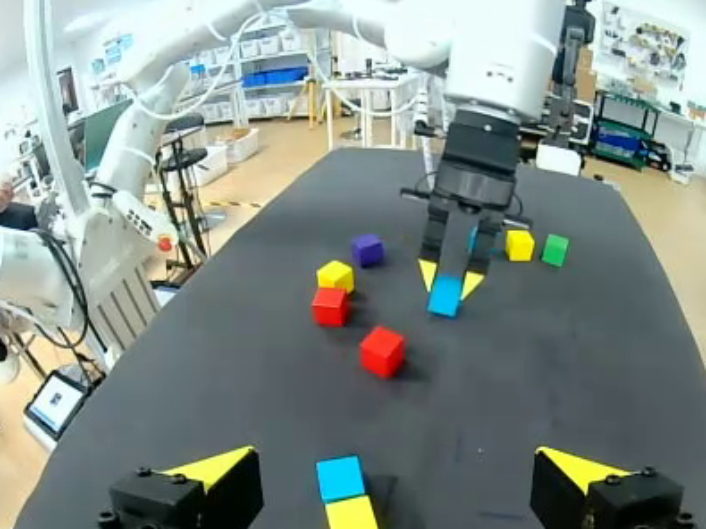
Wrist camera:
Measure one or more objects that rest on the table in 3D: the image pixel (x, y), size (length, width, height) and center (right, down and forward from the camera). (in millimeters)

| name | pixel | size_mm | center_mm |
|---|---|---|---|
| red cube | [383, 349] | [32, 32, 30] | [28, 84, 338] |
| red cube | [331, 306] | [36, 22, 29] | [-23, 48, 397] |

